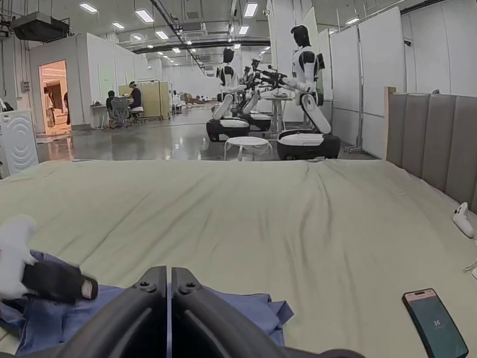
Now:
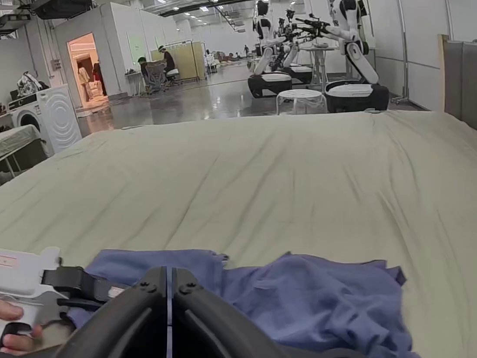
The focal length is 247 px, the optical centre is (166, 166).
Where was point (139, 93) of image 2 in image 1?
[102, 126]
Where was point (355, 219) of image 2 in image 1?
[254, 257]
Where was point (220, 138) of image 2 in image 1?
[155, 178]
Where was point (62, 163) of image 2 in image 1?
[12, 186]
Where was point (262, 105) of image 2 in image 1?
[217, 149]
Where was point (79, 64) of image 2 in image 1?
[46, 90]
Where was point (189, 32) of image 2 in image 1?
[160, 71]
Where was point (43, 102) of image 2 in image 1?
[5, 123]
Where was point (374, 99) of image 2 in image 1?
[325, 148]
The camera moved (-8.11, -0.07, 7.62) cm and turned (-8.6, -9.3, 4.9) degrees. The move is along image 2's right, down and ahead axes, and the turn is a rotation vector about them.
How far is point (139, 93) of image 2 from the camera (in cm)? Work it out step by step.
Match in image 1: (102, 126)
Lens distortion: small
Without the rotation = (102, 126) rotated by (8.6, 9.3, -4.9) degrees = (137, 93)
Parallax in x = 137 − 139 = -2 px, too small to triangulate
Depth by eye ≈ 740.6 cm
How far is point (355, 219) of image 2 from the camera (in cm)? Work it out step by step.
Match in image 1: (254, 257)
Lens distortion: too large to triangulate
Depth by eye ≈ 34.7 cm
